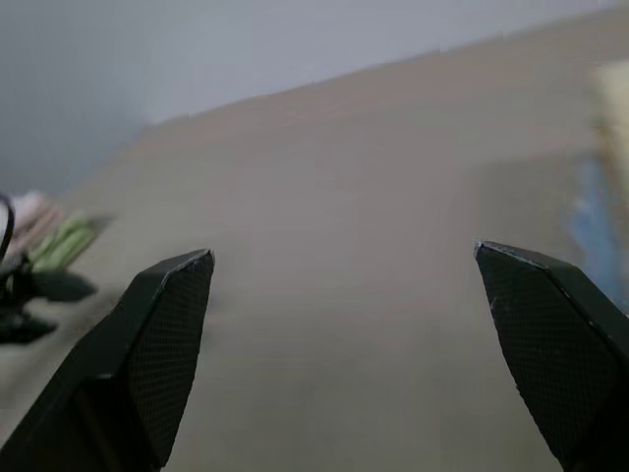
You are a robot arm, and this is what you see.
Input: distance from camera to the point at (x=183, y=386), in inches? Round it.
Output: 3 in
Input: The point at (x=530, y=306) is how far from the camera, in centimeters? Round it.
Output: 8 cm
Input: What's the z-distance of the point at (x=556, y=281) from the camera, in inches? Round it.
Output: 3 in
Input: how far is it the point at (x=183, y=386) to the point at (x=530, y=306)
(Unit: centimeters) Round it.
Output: 7 cm
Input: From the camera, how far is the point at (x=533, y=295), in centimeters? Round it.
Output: 8 cm
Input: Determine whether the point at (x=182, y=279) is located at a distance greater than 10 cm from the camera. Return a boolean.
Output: false
